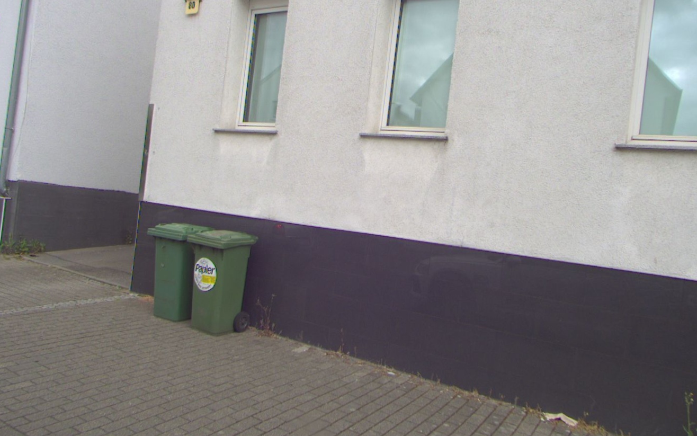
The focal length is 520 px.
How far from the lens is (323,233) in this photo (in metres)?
4.92

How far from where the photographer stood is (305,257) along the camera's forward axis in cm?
500

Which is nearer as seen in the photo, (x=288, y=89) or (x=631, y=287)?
(x=631, y=287)

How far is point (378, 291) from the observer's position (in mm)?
4600

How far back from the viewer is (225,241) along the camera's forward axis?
498 centimetres

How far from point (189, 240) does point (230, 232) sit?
1.78 ft

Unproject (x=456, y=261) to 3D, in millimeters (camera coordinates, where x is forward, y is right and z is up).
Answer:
(4242, 882, -341)

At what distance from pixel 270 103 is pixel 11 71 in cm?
501

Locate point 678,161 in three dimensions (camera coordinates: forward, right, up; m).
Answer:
(3.53, 2.25, 0.37)

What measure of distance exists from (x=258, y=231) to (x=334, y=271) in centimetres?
95

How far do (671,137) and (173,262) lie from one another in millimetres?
4393

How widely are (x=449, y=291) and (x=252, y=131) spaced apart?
2.56m

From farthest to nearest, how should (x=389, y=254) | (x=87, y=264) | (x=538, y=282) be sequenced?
(x=87, y=264) > (x=389, y=254) > (x=538, y=282)

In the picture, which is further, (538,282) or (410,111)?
(410,111)

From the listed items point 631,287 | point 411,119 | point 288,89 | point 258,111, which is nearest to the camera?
point 631,287

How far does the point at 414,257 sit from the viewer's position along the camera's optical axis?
4430 mm

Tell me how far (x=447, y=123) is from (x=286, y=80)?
1790 millimetres

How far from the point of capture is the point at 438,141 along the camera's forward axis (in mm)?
4384

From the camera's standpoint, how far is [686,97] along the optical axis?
3.82 m

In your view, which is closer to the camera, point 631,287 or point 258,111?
point 631,287

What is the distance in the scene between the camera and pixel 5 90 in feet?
26.5

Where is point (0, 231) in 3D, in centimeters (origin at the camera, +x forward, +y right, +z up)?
(773, -511, -18)

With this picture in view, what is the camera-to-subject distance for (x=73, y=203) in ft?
28.1
